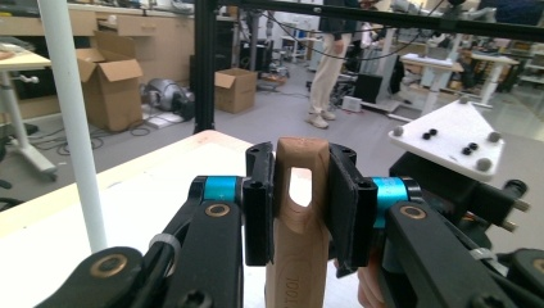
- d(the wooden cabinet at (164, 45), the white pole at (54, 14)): 2.972m
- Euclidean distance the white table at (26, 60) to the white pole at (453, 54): 3.759m
